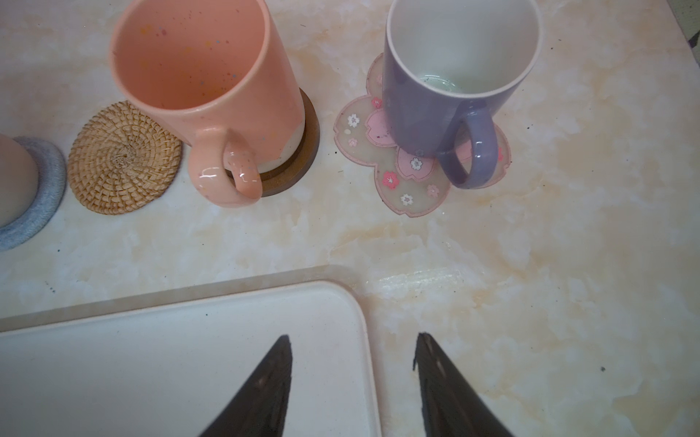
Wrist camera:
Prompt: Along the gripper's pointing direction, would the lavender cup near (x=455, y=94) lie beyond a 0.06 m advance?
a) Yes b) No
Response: a)

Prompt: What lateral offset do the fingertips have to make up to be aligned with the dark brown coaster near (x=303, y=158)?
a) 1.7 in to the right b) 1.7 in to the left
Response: b)

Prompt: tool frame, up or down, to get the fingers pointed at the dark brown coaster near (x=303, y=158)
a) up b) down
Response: a)

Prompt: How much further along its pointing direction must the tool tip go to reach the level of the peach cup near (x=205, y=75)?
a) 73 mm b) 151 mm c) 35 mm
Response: b)

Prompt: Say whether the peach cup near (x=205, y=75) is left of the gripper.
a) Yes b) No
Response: a)

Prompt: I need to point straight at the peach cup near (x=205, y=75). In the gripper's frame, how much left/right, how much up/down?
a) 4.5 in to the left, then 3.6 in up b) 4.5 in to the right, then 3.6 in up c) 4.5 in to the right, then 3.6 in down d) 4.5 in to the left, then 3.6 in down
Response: a)

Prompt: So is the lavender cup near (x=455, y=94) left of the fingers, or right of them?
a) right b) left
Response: a)

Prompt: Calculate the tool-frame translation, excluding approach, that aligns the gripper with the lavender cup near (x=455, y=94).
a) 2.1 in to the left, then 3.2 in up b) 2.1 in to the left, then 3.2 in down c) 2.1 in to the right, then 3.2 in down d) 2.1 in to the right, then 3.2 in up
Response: d)

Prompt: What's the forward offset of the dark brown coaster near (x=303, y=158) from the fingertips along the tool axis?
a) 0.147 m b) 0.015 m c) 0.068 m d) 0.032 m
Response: a)

